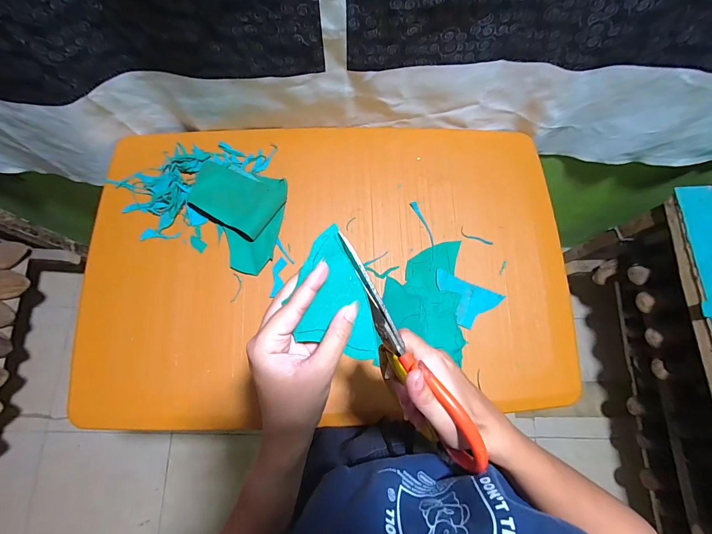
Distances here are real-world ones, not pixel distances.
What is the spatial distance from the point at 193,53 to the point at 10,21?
0.565 feet

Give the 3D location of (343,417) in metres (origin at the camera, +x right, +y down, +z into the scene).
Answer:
(-0.018, 0.211, 0.485)

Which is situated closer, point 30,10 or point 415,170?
point 30,10

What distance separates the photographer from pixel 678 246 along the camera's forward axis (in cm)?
70.4

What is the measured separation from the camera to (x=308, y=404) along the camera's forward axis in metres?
0.237

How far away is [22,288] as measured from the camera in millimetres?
961

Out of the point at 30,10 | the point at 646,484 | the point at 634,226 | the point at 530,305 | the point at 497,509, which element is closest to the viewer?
the point at 497,509

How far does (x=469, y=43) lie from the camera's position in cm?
44.7

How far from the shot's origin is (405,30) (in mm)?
415

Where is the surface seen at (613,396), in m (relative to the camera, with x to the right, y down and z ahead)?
(0.851, 0.428, 1.144)

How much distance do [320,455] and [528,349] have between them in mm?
343

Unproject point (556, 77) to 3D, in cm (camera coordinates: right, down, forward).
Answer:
(28.5, -26.8, 49.0)

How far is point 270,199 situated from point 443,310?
322mm

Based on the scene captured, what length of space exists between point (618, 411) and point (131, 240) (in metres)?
1.450

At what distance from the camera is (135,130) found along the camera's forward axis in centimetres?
59.0

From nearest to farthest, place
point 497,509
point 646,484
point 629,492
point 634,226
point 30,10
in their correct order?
point 497,509, point 30,10, point 634,226, point 646,484, point 629,492

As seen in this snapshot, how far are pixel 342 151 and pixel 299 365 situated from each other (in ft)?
1.503

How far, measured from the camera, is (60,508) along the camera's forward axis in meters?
1.027

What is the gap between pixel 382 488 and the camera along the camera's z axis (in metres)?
0.261

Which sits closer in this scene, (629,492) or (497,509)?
(497,509)

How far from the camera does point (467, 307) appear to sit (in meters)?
0.536

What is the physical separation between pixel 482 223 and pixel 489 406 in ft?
1.178

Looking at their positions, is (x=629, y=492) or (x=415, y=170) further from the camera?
(x=629, y=492)
